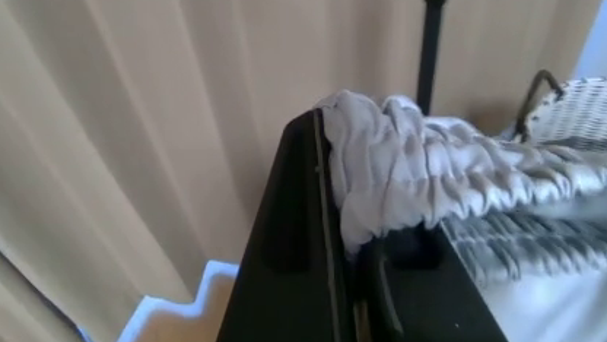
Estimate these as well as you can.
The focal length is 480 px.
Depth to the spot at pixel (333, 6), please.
It's roughly 77.0cm from the lens.

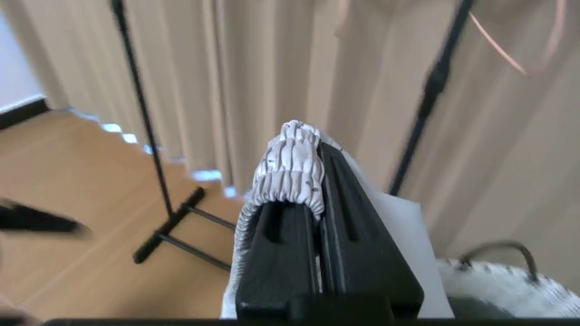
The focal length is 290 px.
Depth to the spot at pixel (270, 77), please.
It's roughly 89.7cm from the lens.

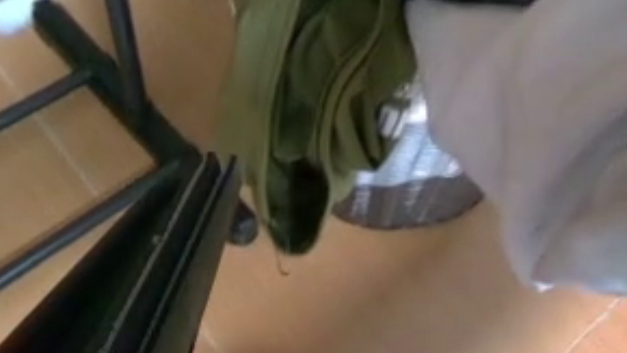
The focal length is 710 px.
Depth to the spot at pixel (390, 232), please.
It's roughly 88.8cm from the lens.

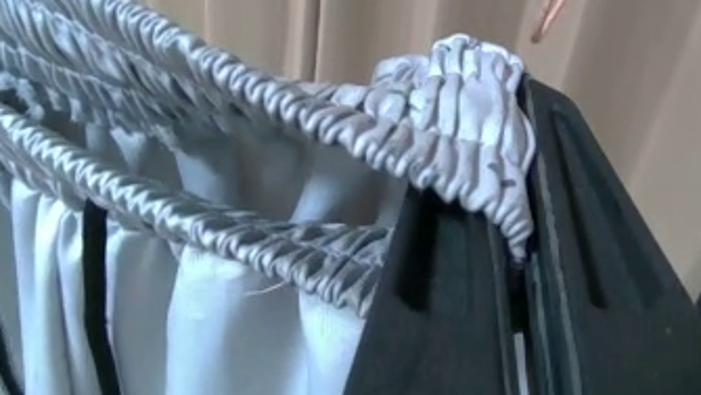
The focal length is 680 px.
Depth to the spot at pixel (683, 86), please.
It's roughly 68.9cm from the lens.

